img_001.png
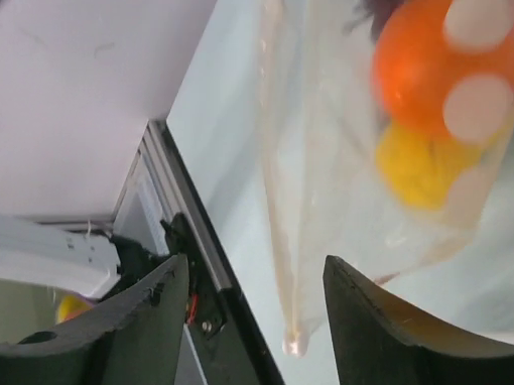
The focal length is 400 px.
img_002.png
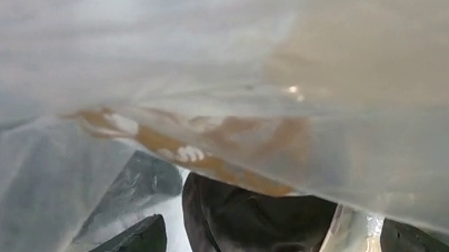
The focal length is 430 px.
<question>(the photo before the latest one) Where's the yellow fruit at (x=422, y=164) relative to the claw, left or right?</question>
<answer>Right, as far as I can tell.</answer>
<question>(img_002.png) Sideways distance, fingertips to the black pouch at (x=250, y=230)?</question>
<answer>For the black pouch at (x=250, y=230): 6mm to the left.</answer>
